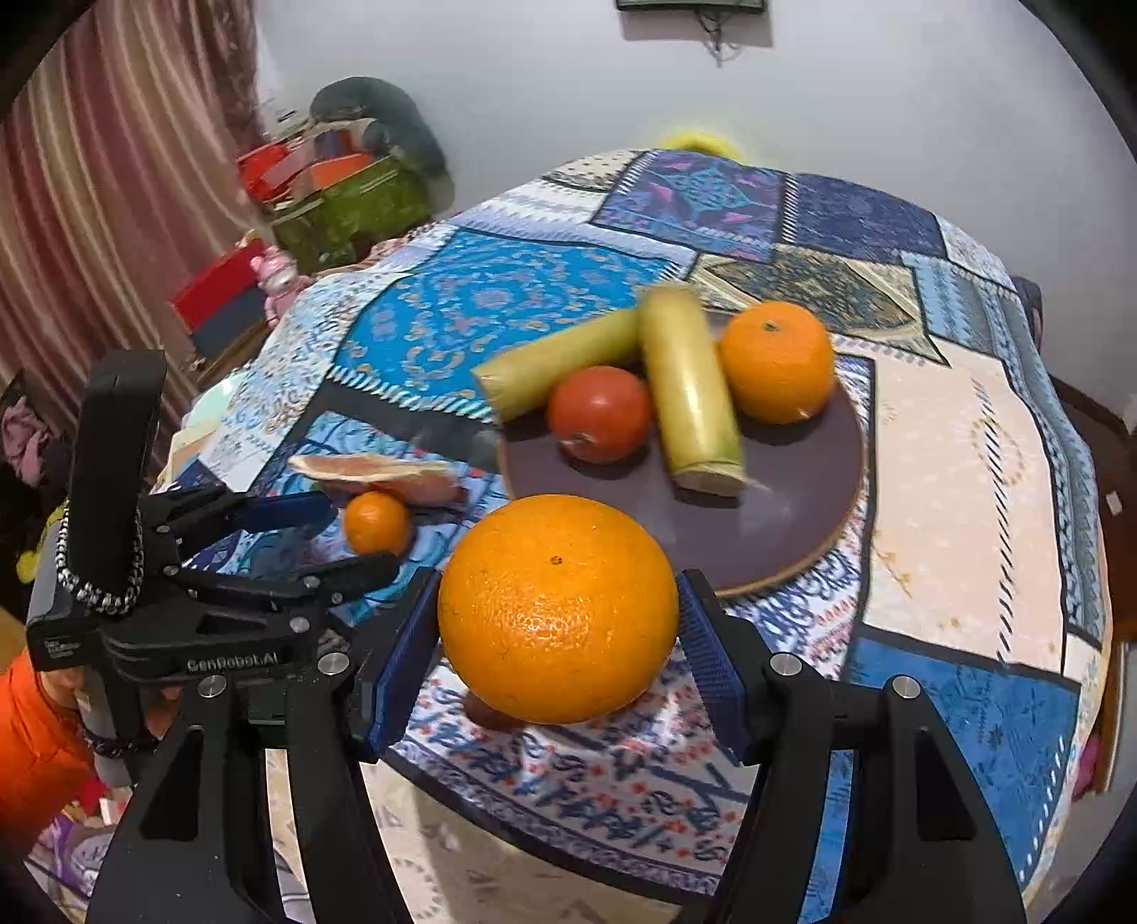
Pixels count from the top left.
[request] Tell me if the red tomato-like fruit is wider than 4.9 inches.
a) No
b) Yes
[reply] a
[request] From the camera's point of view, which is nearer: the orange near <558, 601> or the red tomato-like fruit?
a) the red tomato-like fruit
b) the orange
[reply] b
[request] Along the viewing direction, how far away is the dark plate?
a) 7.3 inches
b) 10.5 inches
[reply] a
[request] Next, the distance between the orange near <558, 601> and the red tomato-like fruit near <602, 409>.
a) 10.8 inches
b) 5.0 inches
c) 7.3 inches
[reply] b
